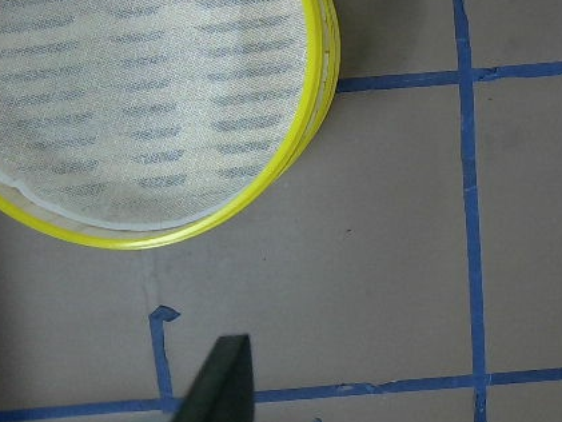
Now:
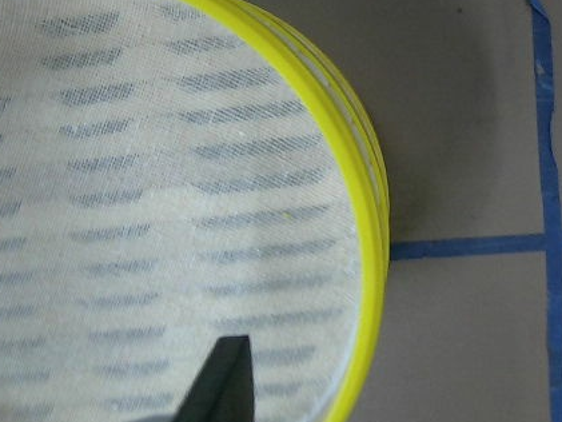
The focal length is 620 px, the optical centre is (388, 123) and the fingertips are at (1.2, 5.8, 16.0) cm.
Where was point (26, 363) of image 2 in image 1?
[79, 130]
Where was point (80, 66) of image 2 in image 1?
out of view
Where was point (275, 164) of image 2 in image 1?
out of view
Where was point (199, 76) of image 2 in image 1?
out of view
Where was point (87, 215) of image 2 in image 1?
[121, 24]
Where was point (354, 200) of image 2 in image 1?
[306, 10]
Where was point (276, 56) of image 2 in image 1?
out of view
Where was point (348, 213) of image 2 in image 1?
[302, 19]
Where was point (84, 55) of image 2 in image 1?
out of view
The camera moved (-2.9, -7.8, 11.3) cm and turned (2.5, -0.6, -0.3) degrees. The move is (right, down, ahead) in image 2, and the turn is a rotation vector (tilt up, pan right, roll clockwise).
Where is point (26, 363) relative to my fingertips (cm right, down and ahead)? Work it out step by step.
In image 1: (79, 130)
Lens distortion: small
With the camera's turn undone = (79, 130) rotated by (-2.5, 0.6, 0.3) degrees = (87, 155)
Shift in y = 155 − 363 = -208 px
Pixels from centre = 155 − 123 = 32 px
Depth = (focal length × move down − pixels from centre × move ahead) ÷ shift = (620 × (-7.8) − 32 × 11.3) ÷ (-208) = (-4836 − 361.6) ÷ (-208) = -5197.6 ÷ (-208) = 25.0 cm
Right of the camera = (x − centre x) × depth ÷ focal length = (26 − 388) × 25.0 ÷ 620 = -14.6 cm
Down from the camera = (y − centre y) × depth ÷ focal length = (363 − 123) × 25.0 ÷ 620 = 9.7 cm
Offset = (right, down, depth) − fingertips = (-14.6, 9.7, 25.0) − (1.2, 5.8, 16.0) = (-15.8, 3.9, 9.0) cm
Between the fingers? no
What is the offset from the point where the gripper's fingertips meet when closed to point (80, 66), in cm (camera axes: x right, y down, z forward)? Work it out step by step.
In image 1: out of view, so can't triangulate
Depth by eye ≈ 23.5 cm
Right of the camera = (x − centre x) × depth ÷ focal length = (80 − 388) × 23.5 ÷ 620 = -11.7 cm
Down from the camera = (y − centre y) × depth ÷ focal length = (66 − 123) × 23.5 ÷ 620 = -2.2 cm
Offset = (right, down, depth) − fingertips = (-11.7, -2.2, 23.5) − (1.2, 5.8, 16.0) = (-12.9, -8.0, 7.5) cm
Between the fingers? no
